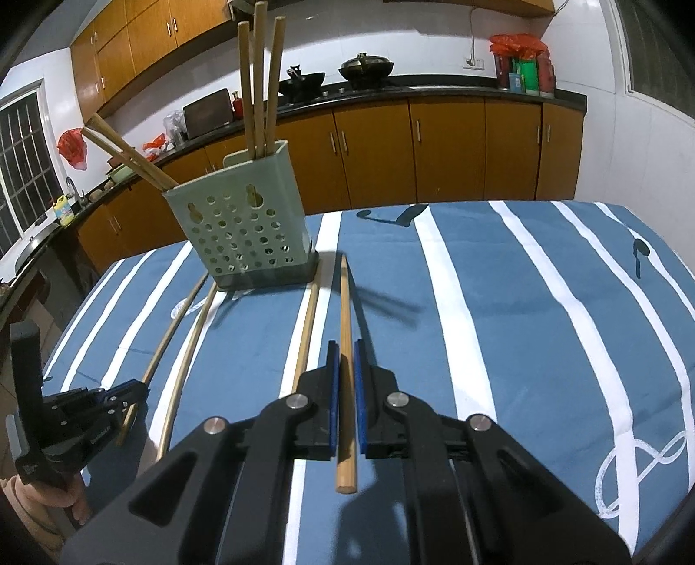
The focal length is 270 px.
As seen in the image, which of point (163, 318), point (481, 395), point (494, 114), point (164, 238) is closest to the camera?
point (481, 395)

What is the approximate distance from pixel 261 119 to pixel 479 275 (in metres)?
0.25

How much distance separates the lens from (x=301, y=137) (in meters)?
1.22

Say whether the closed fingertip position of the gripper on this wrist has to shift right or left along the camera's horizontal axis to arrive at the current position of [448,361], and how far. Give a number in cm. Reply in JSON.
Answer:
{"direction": "right", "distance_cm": 7.8}

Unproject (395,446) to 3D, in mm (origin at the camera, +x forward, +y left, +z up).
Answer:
(61, -13, -43)

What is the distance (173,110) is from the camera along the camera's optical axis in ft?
4.87

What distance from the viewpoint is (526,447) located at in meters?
0.12

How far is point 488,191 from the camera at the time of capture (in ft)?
4.42

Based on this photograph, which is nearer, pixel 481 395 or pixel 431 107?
pixel 481 395

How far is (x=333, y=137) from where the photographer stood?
3.997 feet

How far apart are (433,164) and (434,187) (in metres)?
0.13

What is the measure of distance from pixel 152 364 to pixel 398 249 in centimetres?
31.6

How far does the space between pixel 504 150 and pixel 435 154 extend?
42.2 centimetres

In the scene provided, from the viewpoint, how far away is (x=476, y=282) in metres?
0.25

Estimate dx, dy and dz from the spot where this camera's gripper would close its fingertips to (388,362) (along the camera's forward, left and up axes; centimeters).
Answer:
(7.2, -3.3, -2.5)

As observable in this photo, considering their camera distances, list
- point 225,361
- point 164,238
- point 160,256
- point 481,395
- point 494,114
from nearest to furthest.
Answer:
point 481,395
point 225,361
point 160,256
point 494,114
point 164,238

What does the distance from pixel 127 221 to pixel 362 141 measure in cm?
164.4

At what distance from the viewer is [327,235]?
1.173 ft

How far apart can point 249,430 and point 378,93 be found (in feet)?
4.68

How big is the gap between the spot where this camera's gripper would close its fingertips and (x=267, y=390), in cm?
10.7

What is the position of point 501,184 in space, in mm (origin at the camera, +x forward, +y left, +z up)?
(1304, -917, 579)

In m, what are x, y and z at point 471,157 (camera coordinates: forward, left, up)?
(1.222, -0.686, 0.687)

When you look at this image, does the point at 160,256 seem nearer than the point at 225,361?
No

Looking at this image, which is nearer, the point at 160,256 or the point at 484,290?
the point at 484,290

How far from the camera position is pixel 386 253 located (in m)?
0.31

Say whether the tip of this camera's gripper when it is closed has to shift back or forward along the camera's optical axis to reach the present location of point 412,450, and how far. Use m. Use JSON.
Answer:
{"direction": "back", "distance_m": 0.076}

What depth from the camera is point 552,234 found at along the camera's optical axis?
28.3 cm
